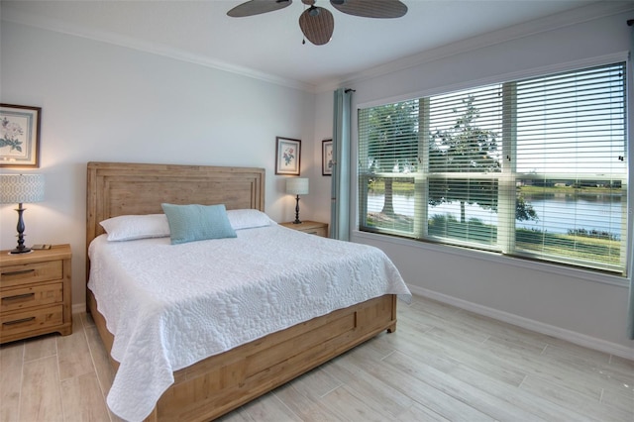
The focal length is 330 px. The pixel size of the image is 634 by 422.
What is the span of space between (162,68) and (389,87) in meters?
2.45

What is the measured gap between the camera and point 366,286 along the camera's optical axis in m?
2.43

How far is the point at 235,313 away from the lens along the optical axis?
1.72m

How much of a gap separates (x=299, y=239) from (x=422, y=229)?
144 centimetres

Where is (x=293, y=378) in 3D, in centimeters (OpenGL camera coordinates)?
(-15, -106, -209)

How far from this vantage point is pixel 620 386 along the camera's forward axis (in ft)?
6.73

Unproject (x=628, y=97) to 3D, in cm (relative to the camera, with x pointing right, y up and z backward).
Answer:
(223, 81, -237)

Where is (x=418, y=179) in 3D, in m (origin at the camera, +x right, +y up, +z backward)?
(1.11, 0.34, -3.64)

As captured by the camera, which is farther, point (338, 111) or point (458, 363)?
point (338, 111)

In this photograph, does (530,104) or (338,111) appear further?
(338,111)

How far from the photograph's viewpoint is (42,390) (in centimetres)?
192

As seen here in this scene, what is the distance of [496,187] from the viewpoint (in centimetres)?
303

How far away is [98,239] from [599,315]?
4.09 meters

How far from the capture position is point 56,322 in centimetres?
255

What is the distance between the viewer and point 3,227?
2.69 meters

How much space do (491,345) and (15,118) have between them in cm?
418

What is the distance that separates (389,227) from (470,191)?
3.45 ft

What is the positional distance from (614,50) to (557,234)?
1409 millimetres

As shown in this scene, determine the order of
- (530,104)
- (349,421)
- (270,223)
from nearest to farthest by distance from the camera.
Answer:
(349,421) → (530,104) → (270,223)

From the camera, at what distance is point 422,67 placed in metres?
3.52

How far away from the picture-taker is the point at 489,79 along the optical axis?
3006mm

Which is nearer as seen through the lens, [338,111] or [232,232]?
[232,232]

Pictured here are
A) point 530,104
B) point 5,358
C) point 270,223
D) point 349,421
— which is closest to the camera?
point 349,421
